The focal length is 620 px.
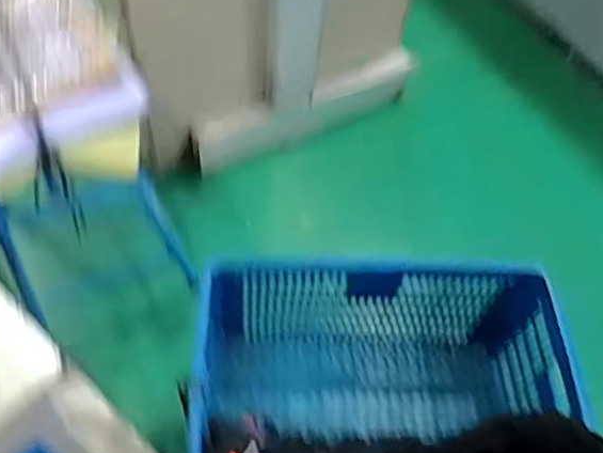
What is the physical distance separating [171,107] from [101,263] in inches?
14.50

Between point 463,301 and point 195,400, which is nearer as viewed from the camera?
point 195,400

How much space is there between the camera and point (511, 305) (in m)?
1.109

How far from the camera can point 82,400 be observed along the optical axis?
108.1 cm

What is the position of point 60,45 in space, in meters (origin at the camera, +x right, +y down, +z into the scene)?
(-0.347, -0.257, 0.903)

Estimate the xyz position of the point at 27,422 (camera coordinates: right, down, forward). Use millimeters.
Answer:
(-456, 325, 996)

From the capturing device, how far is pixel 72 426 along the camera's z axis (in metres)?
1.054

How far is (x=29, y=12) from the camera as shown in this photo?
0.930 metres

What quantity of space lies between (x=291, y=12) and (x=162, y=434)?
86.2 cm

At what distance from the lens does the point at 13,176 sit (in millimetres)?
856

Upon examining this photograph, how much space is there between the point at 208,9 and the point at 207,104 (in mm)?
227

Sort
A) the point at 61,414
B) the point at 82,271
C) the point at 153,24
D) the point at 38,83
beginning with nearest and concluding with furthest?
1. the point at 38,83
2. the point at 61,414
3. the point at 153,24
4. the point at 82,271

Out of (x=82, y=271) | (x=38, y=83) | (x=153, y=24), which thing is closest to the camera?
(x=38, y=83)

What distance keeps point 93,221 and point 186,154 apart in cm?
26.2

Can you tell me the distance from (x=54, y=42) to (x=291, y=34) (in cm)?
55.0

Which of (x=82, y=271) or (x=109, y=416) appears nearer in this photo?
(x=109, y=416)

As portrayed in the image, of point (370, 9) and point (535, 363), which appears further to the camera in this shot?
point (370, 9)

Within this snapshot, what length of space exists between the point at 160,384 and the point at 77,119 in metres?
0.544

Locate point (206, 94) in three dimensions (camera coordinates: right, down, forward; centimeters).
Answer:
(-20.6, -28.1, 135.7)

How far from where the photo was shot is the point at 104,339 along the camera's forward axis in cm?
124.2

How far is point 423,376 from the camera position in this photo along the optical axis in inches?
49.30

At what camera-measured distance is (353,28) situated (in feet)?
4.727

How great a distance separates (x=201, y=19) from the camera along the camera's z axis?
1.204 metres
